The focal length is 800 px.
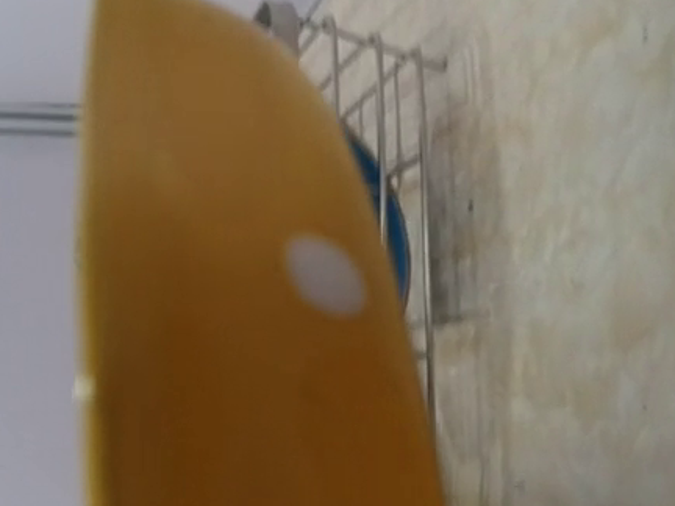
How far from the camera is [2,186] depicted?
909 mm

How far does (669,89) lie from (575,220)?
0.08m

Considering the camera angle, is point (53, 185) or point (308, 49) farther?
point (53, 185)

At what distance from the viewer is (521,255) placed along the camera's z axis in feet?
1.27

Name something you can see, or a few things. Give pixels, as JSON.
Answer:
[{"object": "plate", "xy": [239, 439]}]

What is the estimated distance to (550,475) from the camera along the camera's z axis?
354 mm

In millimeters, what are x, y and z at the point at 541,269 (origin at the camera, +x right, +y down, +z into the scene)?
(96, 7, 369)

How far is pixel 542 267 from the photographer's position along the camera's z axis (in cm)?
36.8

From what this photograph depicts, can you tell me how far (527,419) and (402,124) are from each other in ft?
0.74

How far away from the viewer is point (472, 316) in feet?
1.41

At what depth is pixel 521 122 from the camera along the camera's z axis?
1.278ft

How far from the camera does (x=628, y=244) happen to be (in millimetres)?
311

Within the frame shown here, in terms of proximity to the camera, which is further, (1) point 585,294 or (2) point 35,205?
(2) point 35,205

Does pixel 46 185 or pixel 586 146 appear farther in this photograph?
pixel 46 185

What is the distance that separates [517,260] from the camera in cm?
38.8

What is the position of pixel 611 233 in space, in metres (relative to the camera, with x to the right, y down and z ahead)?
(0.114, -0.009, 0.322)

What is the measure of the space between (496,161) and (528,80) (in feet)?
0.16

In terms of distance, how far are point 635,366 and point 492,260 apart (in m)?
0.12
